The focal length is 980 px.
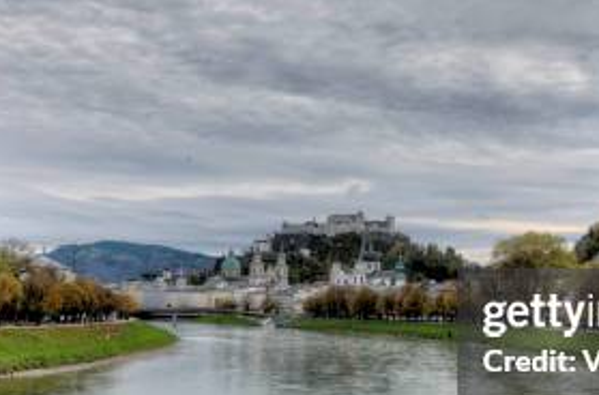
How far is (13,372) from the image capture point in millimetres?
64109

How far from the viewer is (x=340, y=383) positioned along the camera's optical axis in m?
62.3

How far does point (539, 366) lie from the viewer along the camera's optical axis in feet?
254

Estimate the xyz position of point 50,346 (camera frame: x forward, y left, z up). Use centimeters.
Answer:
(7900, 1976, -1186)

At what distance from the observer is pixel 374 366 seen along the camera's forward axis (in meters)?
78.5

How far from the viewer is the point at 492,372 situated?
71.7m

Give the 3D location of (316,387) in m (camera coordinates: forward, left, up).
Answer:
(59.62, -1.07, -11.53)

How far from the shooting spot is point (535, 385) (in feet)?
201

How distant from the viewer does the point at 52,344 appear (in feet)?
264

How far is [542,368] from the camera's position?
75.8m

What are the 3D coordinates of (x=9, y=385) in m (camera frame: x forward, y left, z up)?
(56.74, 16.48, -10.70)

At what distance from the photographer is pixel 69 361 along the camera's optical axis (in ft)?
250
